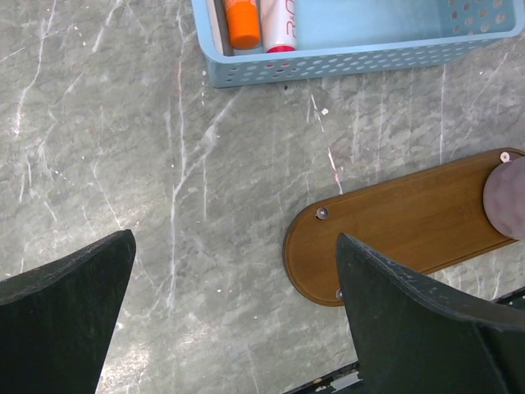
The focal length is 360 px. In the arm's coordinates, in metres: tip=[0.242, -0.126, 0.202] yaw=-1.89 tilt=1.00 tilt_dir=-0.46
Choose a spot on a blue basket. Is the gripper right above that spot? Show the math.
Blue basket: at (360, 36)
Spot straight below the gripper: (198, 236)
Gap right in the image ≈ 0.166 m
Gap up in the image ≈ 0.212 m
Image right, in the arm's axes = (cos(yaw), sin(yaw)) = (cos(-1.89), sin(-1.89)) = (-0.314, -0.949)
Image up, in the arm's axes = (-sin(yaw), cos(yaw)) = (0.949, -0.314)
Move = gap right × image right + gap up × image up = 0.166 × (-0.314, -0.949) + 0.212 × (0.949, -0.314) = (0.149, -0.224) m
Target = tip + move = (0.242, -0.126) + (0.149, -0.224) = (0.391, -0.350) m
Distance to move = √(0.149² + (-0.224)²) = 0.269 m
Lined up (within 0.02 m)? 0.269 ≥ 0.02, so no
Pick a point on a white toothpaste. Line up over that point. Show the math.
White toothpaste: at (278, 20)
Spot straight below the gripper: (198, 236)
Gap right in the image ≈ 0.065 m
Gap up in the image ≈ 0.197 m
Image right, in the arm's axes = (cos(yaw), sin(yaw)) = (cos(-1.89), sin(-1.89)) = (-0.314, -0.949)
Image up, in the arm's axes = (-sin(yaw), cos(yaw)) = (0.949, -0.314)
Move = gap right × image right + gap up × image up = 0.065 × (-0.314, -0.949) + 0.197 × (0.949, -0.314) = (0.167, -0.124) m
Target = tip + move = (0.242, -0.126) + (0.167, -0.124) = (0.409, -0.250) m
Distance to move = √(0.167² + (-0.124)²) = 0.208 m
Already lined up (within 0.02 m)? 0.208 ≥ 0.02, so no
